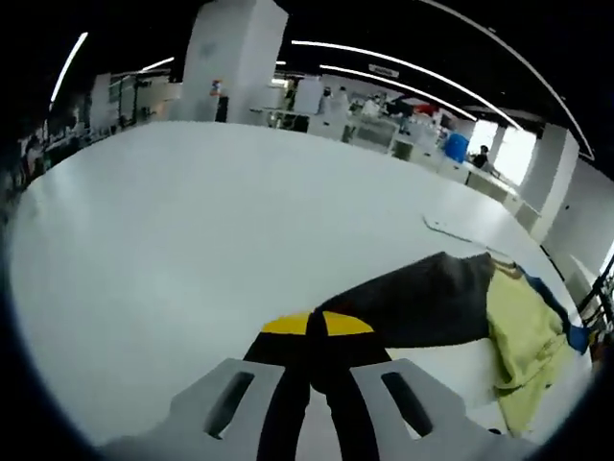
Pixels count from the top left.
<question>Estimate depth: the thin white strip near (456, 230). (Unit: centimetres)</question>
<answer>37.6 centimetres</answer>
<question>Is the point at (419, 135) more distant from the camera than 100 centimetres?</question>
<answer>yes</answer>
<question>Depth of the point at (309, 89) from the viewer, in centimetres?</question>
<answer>190.1 centimetres</answer>
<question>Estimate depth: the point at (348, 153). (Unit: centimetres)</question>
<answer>73.2 centimetres</answer>
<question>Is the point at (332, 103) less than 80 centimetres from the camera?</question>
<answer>no</answer>
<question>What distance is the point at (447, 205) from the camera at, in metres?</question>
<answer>0.499 metres</answer>
